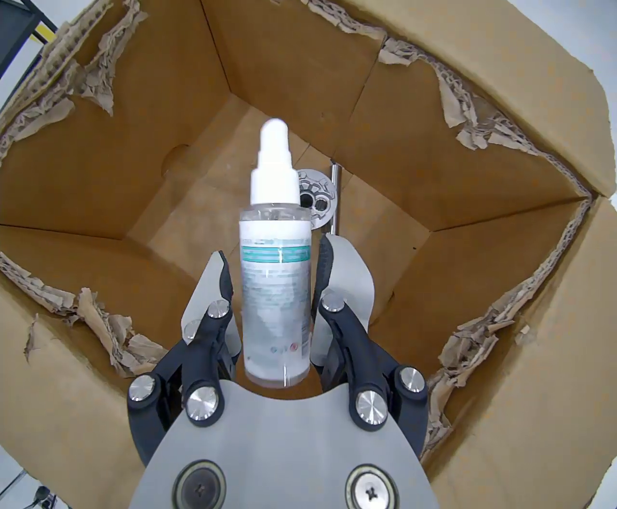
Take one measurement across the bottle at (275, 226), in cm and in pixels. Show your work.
Physical span ≈ 13.4 cm
Edge pixels: (275, 118), (275, 388)
Apparent span = 388 − 118 = 270 px
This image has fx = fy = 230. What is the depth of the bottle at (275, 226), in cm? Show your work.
Depth = focal length × physical span ÷ apparent span = 230 × 13.4 ÷ 270 = 11.4 cm
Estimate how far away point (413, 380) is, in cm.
7.0
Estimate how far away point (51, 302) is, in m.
0.111
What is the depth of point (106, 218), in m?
0.214
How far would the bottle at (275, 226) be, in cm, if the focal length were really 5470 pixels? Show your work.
Depth = focal length × physical span ÷ apparent span = 5470 × 13.4 ÷ 270 = 271.5 cm
